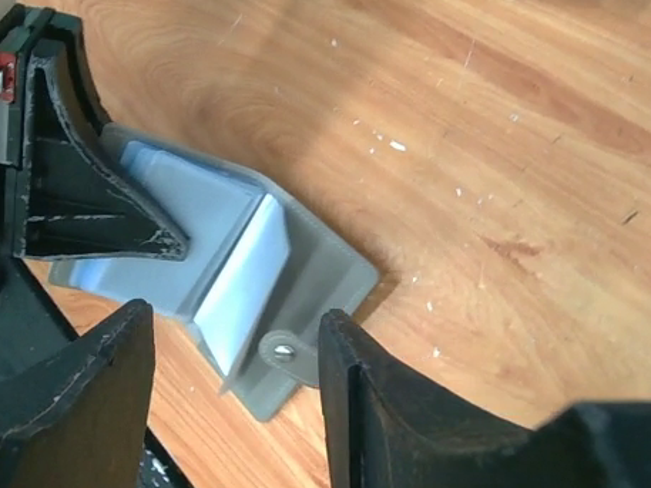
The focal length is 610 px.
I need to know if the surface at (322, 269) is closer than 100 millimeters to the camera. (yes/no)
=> No
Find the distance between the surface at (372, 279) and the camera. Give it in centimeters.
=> ~29.3 centimeters
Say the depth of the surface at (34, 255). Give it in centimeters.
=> ~27.0 centimeters
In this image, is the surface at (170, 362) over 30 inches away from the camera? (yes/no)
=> No
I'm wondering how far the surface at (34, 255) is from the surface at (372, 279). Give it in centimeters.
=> ~15.8 centimeters
